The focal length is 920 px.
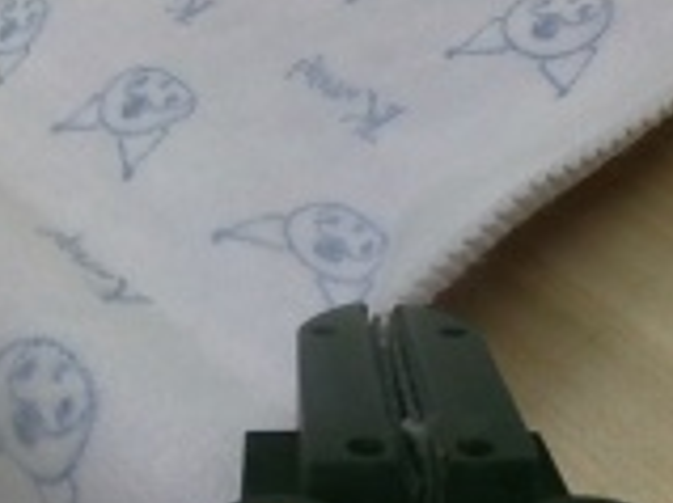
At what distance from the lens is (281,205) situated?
0.159 m

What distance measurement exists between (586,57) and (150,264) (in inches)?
3.17

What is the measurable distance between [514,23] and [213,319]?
7.6 centimetres

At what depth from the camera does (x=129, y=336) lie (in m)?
0.137

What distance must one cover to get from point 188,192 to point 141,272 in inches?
0.73

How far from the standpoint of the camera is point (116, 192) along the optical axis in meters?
0.169

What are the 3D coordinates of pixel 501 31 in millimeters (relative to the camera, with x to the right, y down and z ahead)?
(29, -39, 169)

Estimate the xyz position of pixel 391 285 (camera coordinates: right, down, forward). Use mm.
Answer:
(8, 5, 132)

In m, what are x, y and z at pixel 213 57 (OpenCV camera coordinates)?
(-0.024, -0.038, 0.184)

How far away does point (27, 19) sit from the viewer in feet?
0.666

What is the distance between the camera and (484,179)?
0.142 meters

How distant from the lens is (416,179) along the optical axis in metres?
0.152

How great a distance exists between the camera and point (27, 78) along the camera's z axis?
0.192 meters

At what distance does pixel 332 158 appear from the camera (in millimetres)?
163

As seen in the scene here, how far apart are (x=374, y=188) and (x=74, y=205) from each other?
2.22 inches

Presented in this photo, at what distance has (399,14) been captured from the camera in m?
0.177
